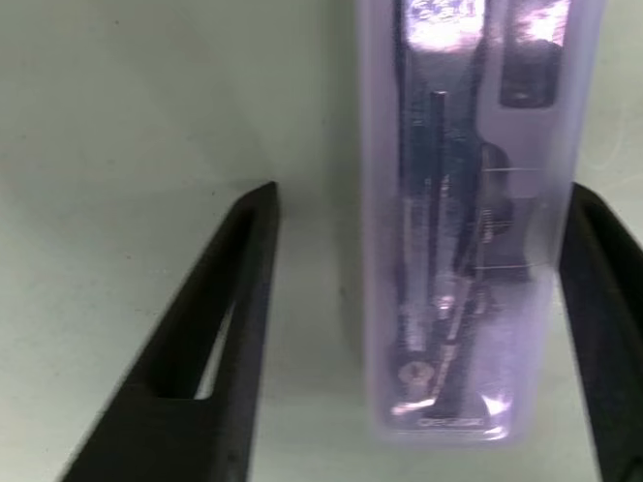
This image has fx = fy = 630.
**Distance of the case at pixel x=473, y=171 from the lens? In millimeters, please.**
approximately 111 mm

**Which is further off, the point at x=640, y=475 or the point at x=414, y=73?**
the point at x=414, y=73

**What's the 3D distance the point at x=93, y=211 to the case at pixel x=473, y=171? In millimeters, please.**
approximately 76 mm

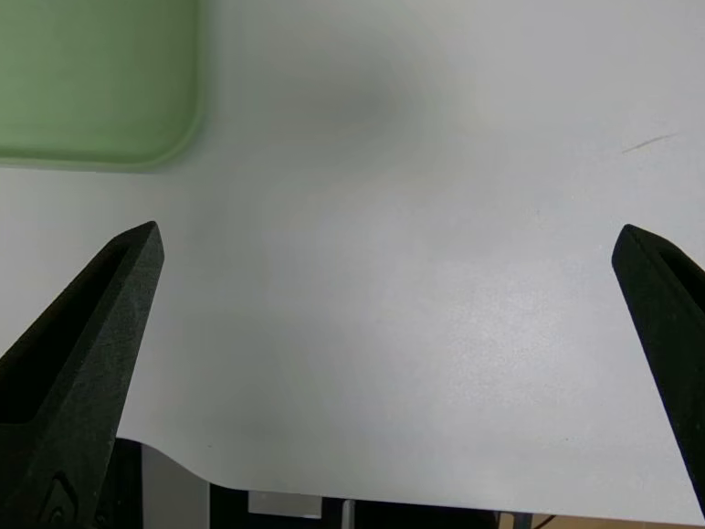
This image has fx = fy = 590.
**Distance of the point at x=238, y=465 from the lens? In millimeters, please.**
approximately 308 mm

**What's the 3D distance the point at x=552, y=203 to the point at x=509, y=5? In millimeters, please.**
approximately 89 mm

